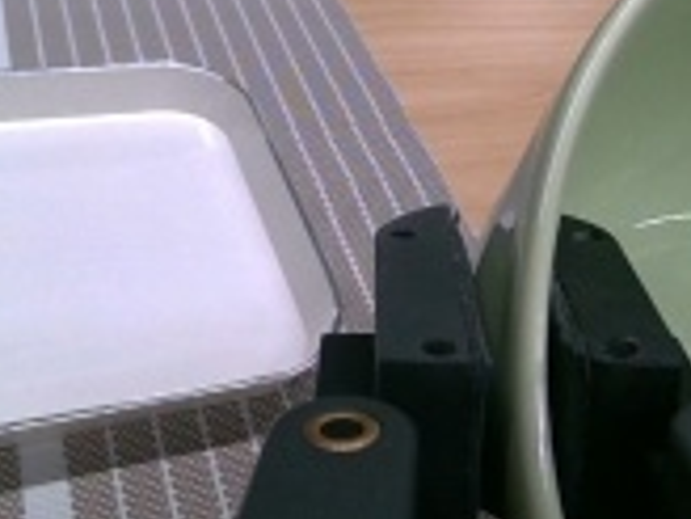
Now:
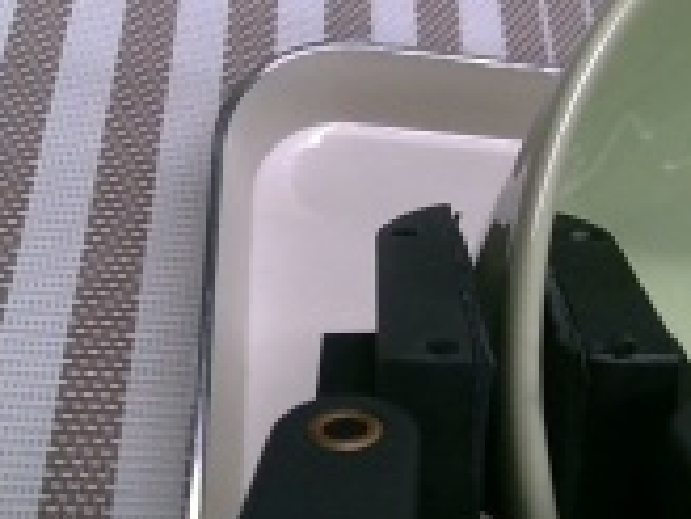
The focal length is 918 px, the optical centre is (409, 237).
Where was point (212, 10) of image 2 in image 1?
out of view
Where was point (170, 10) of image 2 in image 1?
out of view
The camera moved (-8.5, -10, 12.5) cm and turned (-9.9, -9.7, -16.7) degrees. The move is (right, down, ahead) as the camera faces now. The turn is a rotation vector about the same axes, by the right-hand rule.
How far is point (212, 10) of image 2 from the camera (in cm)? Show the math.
Same point in image 1: out of view, so can't triangulate
Depth by eye ≈ 21.0 cm
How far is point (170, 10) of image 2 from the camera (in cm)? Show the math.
Same point in image 1: out of view, so can't triangulate
Depth by eye ≈ 20.7 cm
